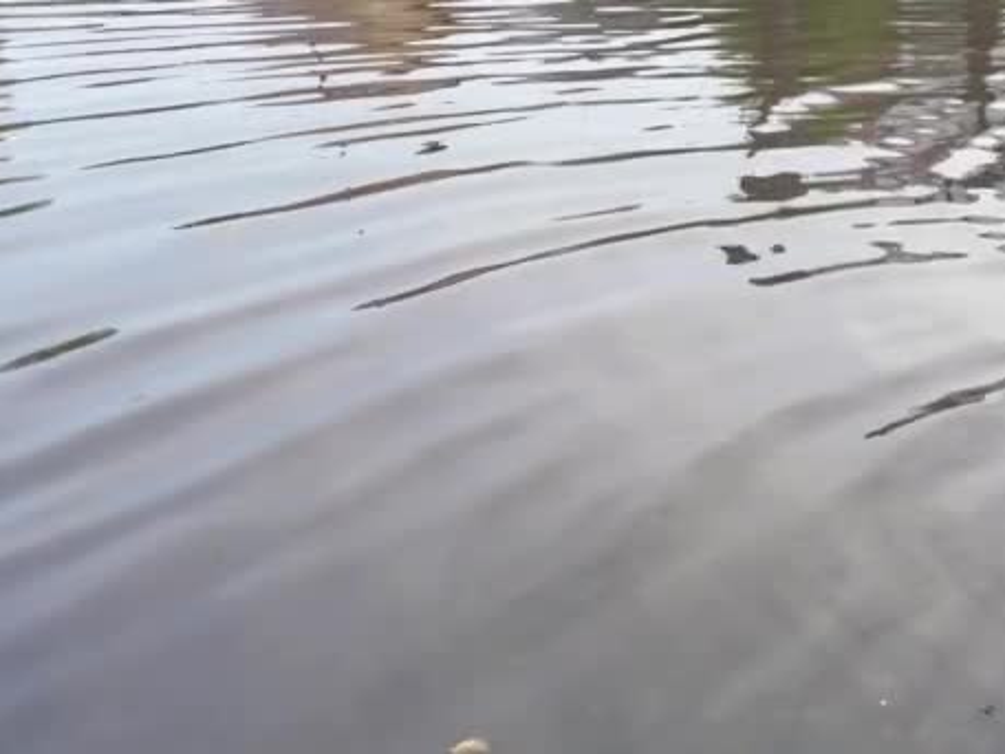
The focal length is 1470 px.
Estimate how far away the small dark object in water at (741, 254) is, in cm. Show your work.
Opposite edges: (718, 248), (759, 258)
Actual size ≈ 19.3 cm
Size in pixels = sqrt((759 - 718)^2 + (258 - 248)^2) = 42 px
Depth = focal length * actual size / size in pixels = 1470 * 19.3 / 42 = 675.5 cm
